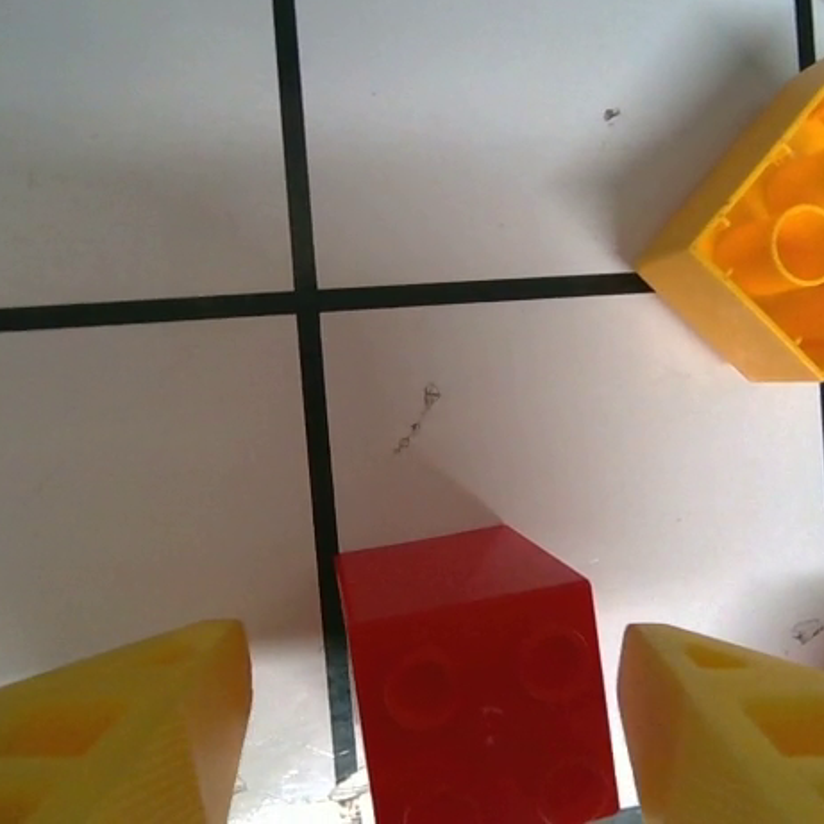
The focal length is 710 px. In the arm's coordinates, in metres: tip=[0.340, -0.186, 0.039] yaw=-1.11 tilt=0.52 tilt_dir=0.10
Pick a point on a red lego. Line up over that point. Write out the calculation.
Red lego: pixel (472, 681)
Spot straight below the gripper: (434, 656)
Gap right in the picture ≈ 0.002 m
Gap up in the picture ≈ 0.000 m
Picture right, in the arm's axes = (cos(yaw), sin(yaw)) = (cos(-1.11), sin(-1.11)) = (0.445, -0.896)
Picture up, in the arm's axes = (-sin(yaw), cos(yaw)) = (0.896, 0.445)
Move = gap right × picture right + gap up × picture up = 0.002 × (0.445, -0.896) + 0.000 × (0.896, 0.445) = (0.001, -0.002) m
Goal = tip + move = (0.340, -0.186) + (0.001, -0.002) = (0.341, -0.188) m
Length of the move = √(0.001² + (-0.002)²) = 0.002 m
Lined up before the move (within 0.02 m)? 0.002 < 0.02, so yes
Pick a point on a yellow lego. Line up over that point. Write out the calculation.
Yellow lego: pixel (812, 235)
Spot straight below the gripper: (434, 656)
Gap right in the picture ≈ 0.064 m
Gap up in the picture ≈ 0.062 m
Picture right, in the arm's axes = (cos(yaw), sin(yaw)) = (cos(-1.11), sin(-1.11)) = (0.445, -0.896)
Picture up, in the arm's axes = (-sin(yaw), cos(yaw)) = (0.896, 0.445)
Move = gap right × picture right + gap up × picture up = 0.064 × (0.445, -0.896) + 0.062 × (0.896, 0.445) = (0.084, -0.030) m
Goal = tip + move = (0.340, -0.186) + (0.084, -0.030) = (0.424, -0.216) m
Length of the move = √(0.084² + (-0.030)²) = 0.089 m
Lined up before the move (within 0.02 m)? 0.089 ≥ 0.02, so no
